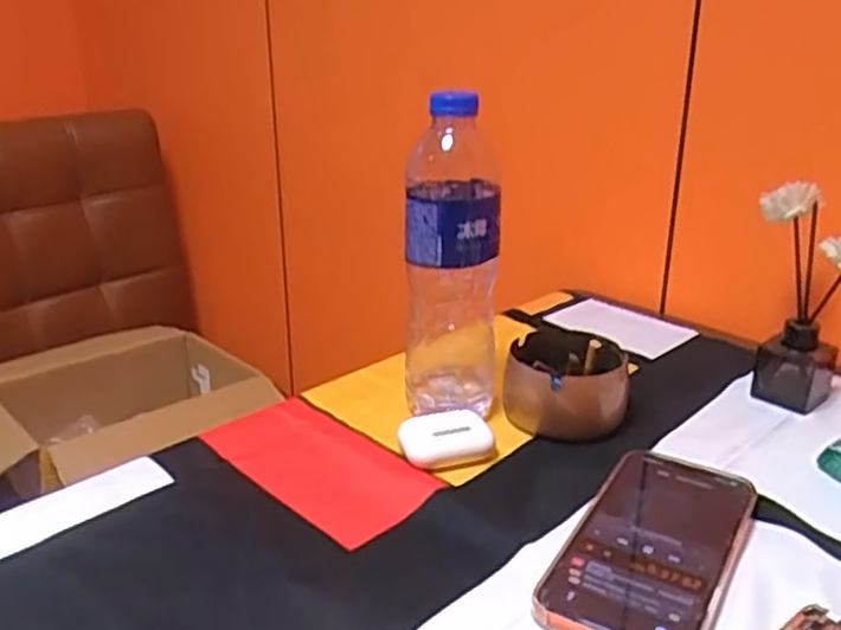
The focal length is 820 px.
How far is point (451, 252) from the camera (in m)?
0.54
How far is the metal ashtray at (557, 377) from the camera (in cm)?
58.9
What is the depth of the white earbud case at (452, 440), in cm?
54.1
